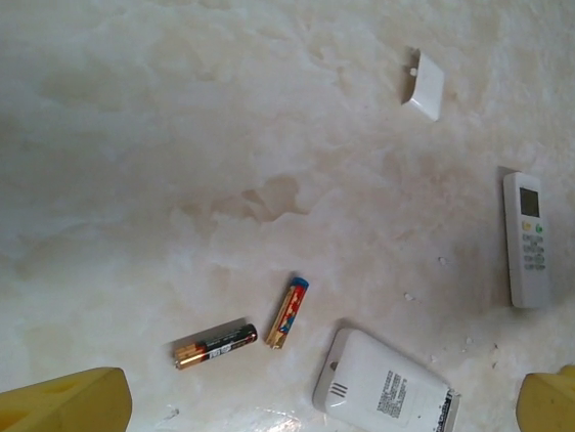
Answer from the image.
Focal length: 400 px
Can you tell how far the white remote control is from the camera? Answer in a sentence.
The depth of the white remote control is 382 mm.
Compute the lateral displacement of the white remote control from the center of the fingertips. Answer in a sentence.
The left/right displacement of the white remote control relative to the tool tip is 195 mm to the right.
